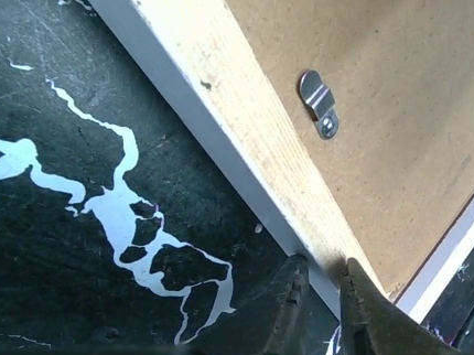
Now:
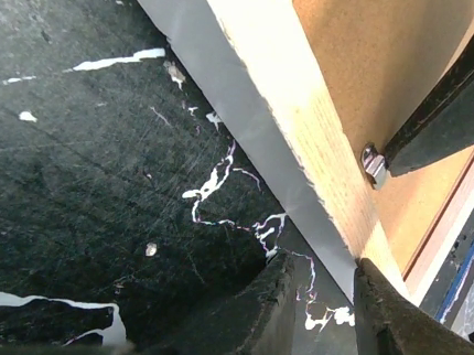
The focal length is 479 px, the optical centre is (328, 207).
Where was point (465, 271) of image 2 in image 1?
out of view
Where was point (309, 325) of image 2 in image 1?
hidden
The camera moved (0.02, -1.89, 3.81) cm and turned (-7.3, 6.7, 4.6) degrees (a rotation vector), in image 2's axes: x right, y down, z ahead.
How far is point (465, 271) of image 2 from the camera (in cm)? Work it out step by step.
Match in image 1: out of view, so can't triangulate
Estimated depth ≈ 37.6 cm
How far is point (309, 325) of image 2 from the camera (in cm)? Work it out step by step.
Match in image 1: hidden, so can't triangulate
Estimated depth ≈ 18.2 cm
